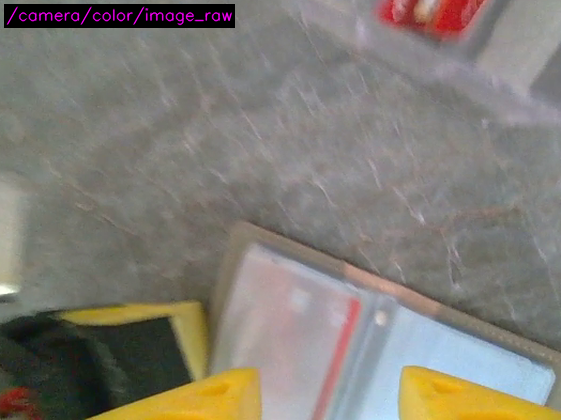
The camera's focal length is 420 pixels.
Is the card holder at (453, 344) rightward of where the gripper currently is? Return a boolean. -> True
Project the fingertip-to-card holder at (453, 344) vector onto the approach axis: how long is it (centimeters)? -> Roughly 5.9 centimeters.
